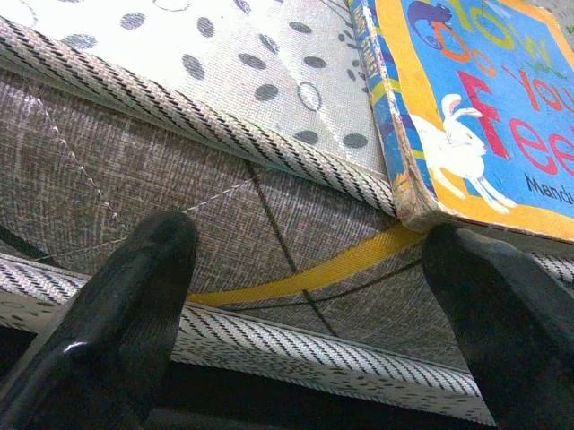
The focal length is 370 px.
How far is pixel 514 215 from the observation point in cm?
11.0

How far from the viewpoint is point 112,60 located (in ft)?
0.294

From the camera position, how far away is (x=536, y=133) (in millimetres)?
147

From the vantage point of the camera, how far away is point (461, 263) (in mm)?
82

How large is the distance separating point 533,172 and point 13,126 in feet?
0.520

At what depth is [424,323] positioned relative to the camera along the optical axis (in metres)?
0.130

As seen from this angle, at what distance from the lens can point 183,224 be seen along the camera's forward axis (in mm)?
87

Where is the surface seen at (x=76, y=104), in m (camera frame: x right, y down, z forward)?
(-0.052, -0.027, 0.087)

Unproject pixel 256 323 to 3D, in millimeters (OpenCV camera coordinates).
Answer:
(-13, 39, 130)

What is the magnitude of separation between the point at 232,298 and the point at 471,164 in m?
0.089

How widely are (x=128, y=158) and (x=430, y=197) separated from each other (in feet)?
0.261

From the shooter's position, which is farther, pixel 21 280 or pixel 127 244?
pixel 21 280

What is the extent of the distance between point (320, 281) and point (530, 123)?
112mm

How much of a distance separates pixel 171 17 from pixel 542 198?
131mm

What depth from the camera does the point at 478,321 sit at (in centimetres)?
7.6

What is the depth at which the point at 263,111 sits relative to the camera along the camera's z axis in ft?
0.336

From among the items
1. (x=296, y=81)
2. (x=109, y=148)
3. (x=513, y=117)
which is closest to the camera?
(x=109, y=148)

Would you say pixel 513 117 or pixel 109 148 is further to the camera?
pixel 513 117

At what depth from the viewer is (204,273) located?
115mm

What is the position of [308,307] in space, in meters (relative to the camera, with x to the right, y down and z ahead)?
(0.006, 0.032, 0.125)

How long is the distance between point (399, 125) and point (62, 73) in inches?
3.53

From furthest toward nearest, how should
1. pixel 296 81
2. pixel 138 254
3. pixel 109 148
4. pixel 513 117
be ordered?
pixel 513 117, pixel 296 81, pixel 109 148, pixel 138 254

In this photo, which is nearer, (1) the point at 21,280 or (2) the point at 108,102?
(2) the point at 108,102
